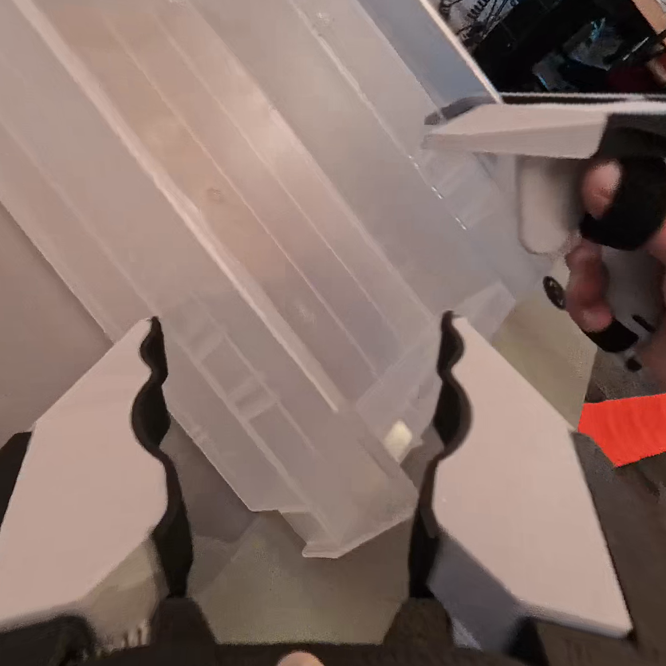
[INFO] larger camera distance the surface at (586,323) or the surface at (601,27): surface at (601,27)
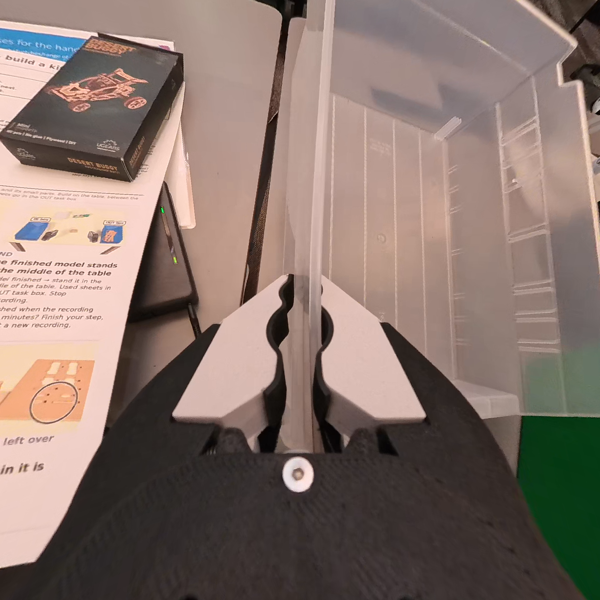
[INFO] larger camera distance the black model-kit box at (94,110) or the surface at (49,387): black model-kit box at (94,110)
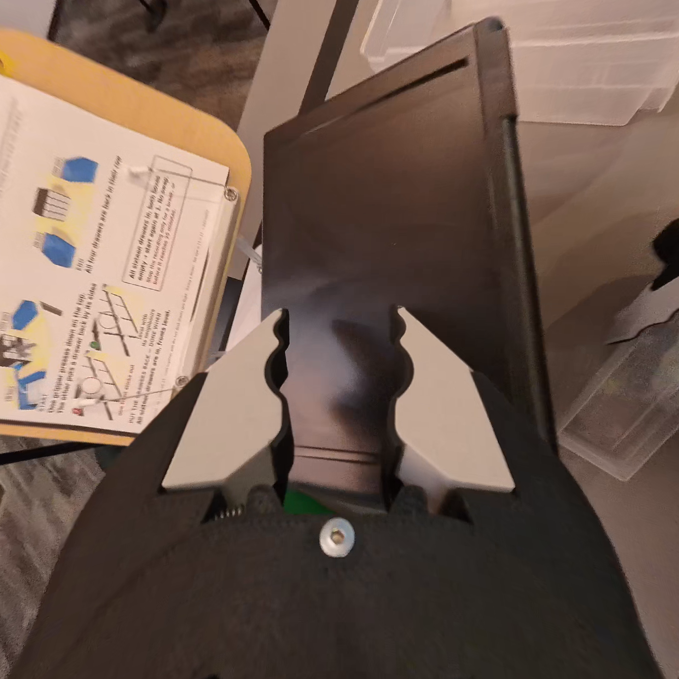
[INFO] larger camera distance the tan wooden board at (161,106) or the surface at (347,169): tan wooden board at (161,106)
